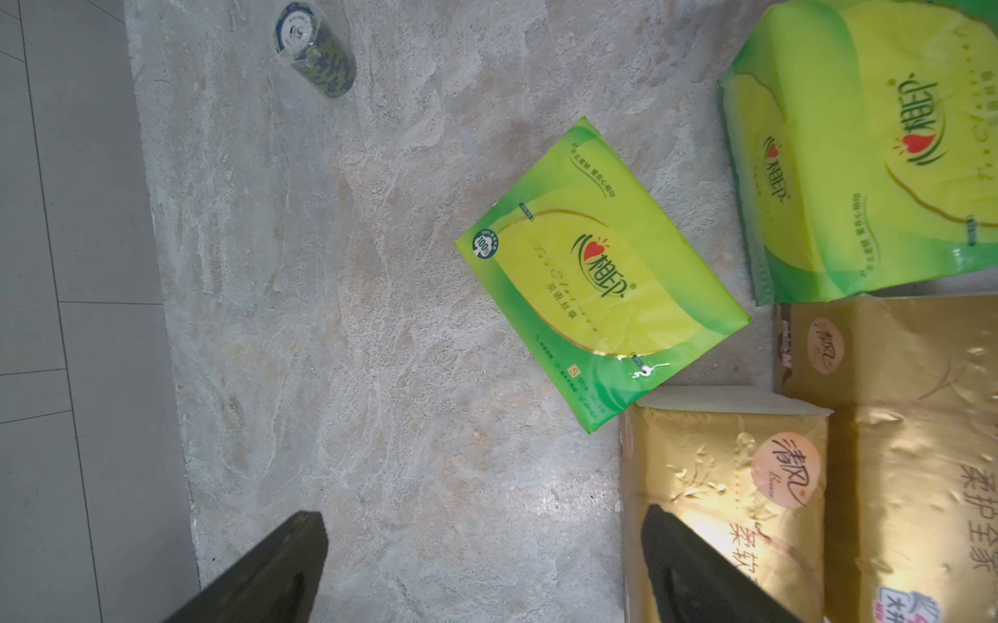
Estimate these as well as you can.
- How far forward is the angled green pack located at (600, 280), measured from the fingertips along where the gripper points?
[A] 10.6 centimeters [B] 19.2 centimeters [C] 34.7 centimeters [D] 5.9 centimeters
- A
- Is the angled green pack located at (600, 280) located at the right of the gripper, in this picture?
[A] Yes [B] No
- A
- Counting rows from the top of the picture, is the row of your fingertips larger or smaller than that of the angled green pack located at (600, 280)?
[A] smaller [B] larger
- B
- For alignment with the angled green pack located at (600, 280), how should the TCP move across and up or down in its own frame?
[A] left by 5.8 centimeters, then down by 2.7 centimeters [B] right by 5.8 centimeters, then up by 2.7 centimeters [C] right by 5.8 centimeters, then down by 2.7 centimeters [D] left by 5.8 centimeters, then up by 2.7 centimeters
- B
